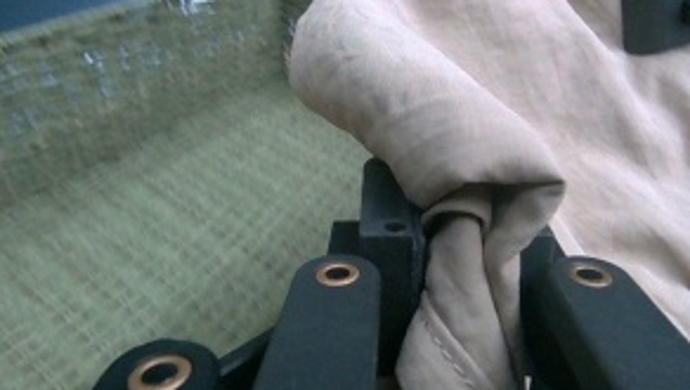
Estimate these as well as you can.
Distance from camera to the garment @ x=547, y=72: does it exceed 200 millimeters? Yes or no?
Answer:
no
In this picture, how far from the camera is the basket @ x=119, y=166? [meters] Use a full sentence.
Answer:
From the lens, the basket @ x=119, y=166 is about 0.411 meters away.
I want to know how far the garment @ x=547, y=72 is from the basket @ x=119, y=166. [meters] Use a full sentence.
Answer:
From the garment @ x=547, y=72 to the basket @ x=119, y=166 it is 0.349 meters.
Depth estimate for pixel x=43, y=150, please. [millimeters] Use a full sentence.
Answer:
Pixel x=43, y=150 has a depth from the camera of 364 millimeters.
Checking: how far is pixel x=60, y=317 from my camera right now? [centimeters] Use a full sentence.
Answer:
From the viewpoint of this photo, pixel x=60, y=317 is 31.4 centimeters away.
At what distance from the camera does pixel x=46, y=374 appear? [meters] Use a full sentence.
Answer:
From where the picture was taken, pixel x=46, y=374 is about 0.289 meters away.
